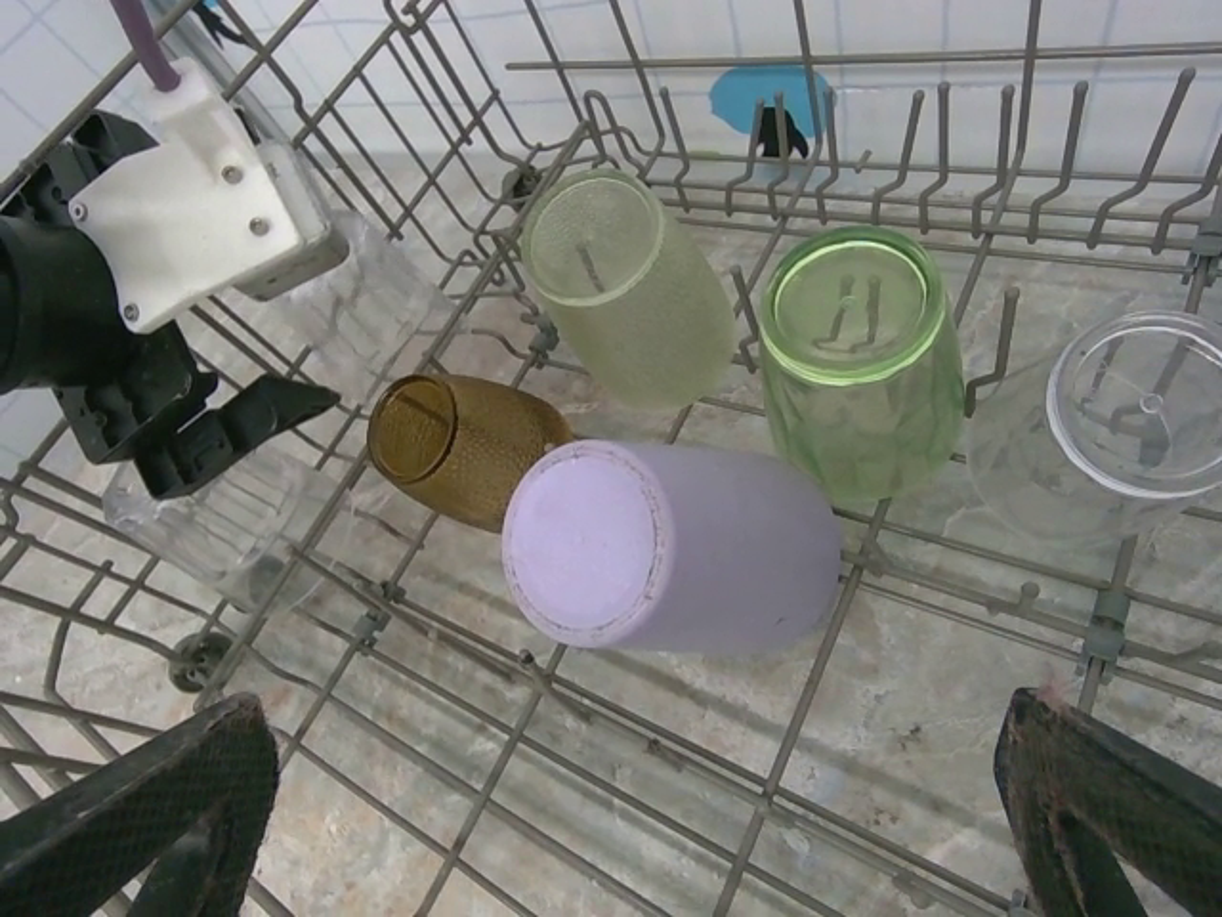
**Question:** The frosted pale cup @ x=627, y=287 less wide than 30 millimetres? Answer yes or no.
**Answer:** no

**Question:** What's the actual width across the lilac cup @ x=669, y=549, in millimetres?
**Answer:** That'd be about 62 millimetres.

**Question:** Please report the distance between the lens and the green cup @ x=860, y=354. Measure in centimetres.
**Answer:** Estimated at 26 centimetres.

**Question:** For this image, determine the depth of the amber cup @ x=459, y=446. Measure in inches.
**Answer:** Looks like 12 inches.

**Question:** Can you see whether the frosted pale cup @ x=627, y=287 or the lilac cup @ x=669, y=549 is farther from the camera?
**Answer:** The frosted pale cup is further.

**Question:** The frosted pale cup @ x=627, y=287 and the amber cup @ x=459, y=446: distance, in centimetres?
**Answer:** Approximately 10 centimetres.

